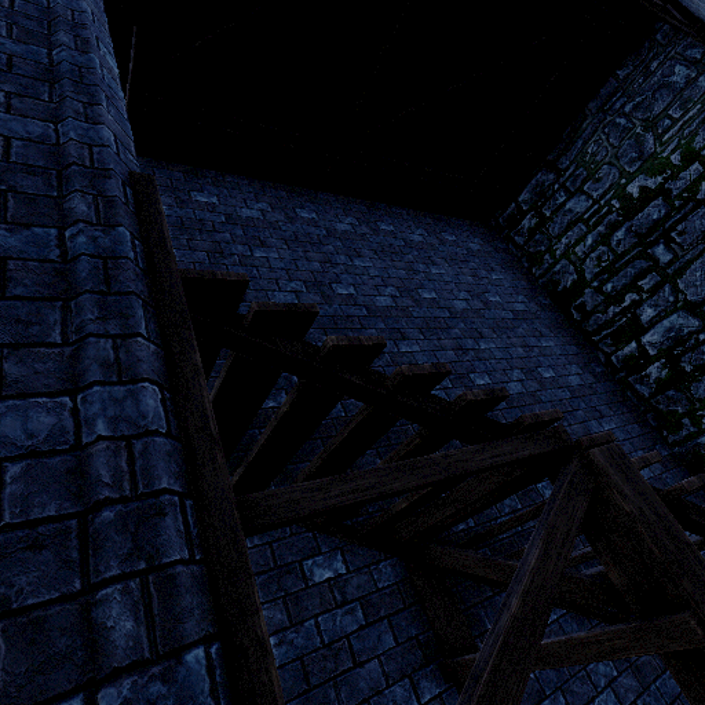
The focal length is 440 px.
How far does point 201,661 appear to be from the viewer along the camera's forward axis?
40.6 inches

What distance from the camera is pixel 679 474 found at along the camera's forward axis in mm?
6686

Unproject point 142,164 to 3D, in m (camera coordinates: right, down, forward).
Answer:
(-2.62, -2.35, 5.31)

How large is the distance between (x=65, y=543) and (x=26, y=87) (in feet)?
7.26

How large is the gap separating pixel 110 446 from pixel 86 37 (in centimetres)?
266

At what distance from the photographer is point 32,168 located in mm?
1747

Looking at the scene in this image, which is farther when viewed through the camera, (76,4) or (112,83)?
(76,4)

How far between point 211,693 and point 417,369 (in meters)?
1.55

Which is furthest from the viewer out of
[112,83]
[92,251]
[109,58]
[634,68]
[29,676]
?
[634,68]

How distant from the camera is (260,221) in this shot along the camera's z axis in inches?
226

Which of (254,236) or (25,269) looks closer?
(25,269)

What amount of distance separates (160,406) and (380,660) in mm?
2819

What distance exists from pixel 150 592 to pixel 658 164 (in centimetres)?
864

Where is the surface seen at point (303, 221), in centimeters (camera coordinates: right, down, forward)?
(-71, -188, 621)

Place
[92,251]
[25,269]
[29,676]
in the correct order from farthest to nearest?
[92,251] > [25,269] > [29,676]

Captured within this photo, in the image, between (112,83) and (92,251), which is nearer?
(92,251)

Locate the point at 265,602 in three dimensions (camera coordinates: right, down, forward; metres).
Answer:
(-0.61, 1.72, 3.04)

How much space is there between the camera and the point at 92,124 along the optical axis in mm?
2047

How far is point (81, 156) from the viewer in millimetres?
1872

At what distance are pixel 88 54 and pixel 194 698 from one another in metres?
3.09

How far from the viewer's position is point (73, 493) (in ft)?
3.71

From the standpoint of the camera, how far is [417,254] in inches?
282

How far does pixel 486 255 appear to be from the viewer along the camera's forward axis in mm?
8370
